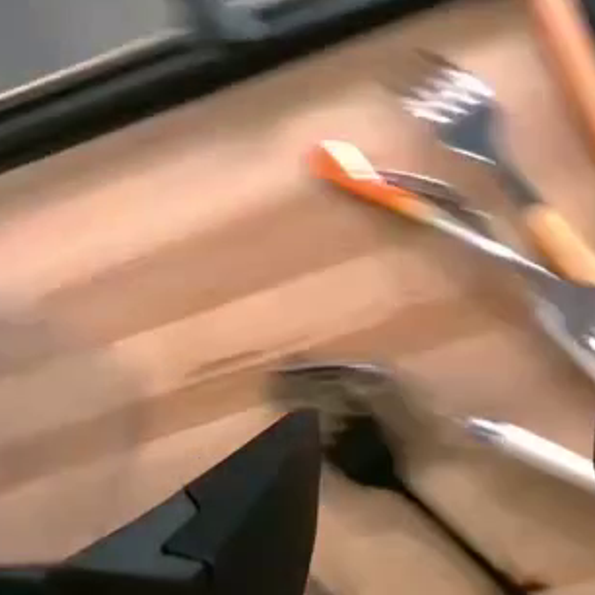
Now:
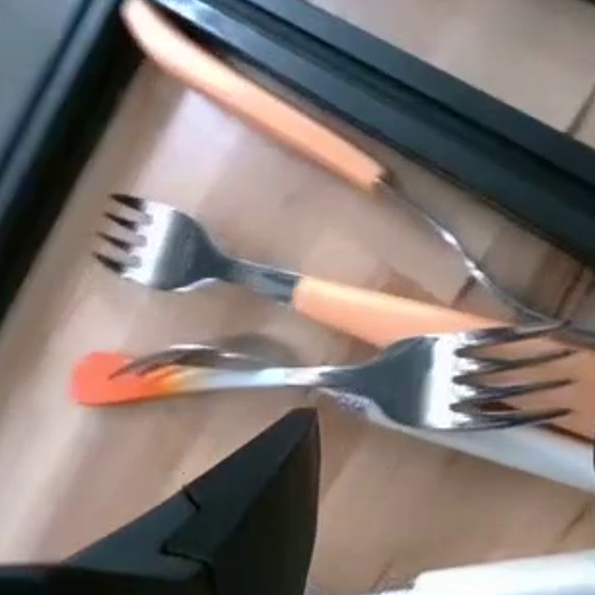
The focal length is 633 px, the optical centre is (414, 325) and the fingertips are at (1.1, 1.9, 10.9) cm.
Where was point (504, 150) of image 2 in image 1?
out of view
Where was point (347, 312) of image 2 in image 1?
[565, 243]
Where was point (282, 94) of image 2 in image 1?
out of view
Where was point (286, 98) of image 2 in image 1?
out of view
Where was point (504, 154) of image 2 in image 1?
out of view
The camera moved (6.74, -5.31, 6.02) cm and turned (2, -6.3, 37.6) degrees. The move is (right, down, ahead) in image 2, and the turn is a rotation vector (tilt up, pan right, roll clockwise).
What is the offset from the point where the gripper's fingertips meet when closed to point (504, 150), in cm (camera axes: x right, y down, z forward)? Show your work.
In image 1: out of view, so can't triangulate
Depth ≈ 14.4 cm
Right of the camera = (x - centre x) × depth / focal length = (504 - 414) × 14.4 / 633 = 2.0 cm
Down from the camera = (y - centre y) × depth / focal length = (150 - 325) × 14.4 / 633 = -4.0 cm
From the fingertips = (right, down, depth) - fingertips = (2.0, -4.0, 14.4) - (1.1, 1.9, 10.9) = (0.9, -5.9, 3.5) cm
Would closing now pinch that exact spot? no
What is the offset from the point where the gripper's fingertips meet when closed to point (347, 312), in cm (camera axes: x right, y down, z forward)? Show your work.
In image 1: (565, 243)
Lens distortion: small
With the camera's turn undone = (565, 243) rotated by (-2, 6.3, -37.6) degrees = (557, 163)
Disparity in x = 557 - 347 = 210 px
Pixels from centre = 557 - 414 = 143 px
Depth = (focal length × move right - pixels from centre × move ahead) / disparity = (633 × 6.74 - 143 × 6.02) / 210 = (4266.42 - 860.86) / 210 = 3405.56 / 210 = 16.2 cm
Right of the camera = (x - centre x) × depth / focal length = (347 - 414) × 16.2 / 633 = -1.7 cm
Down from the camera = (y - centre y) × depth / focal length = (312 - 325) × 16.2 / 633 = -0.3 cm
From the fingertips = (right, down, depth) - fingertips = (-1.7, -0.3, 16.2) - (1.1, 1.9, 10.9) = (-2.8, -2.2, 5.3) cm
Would closing now pinch that exact spot? no
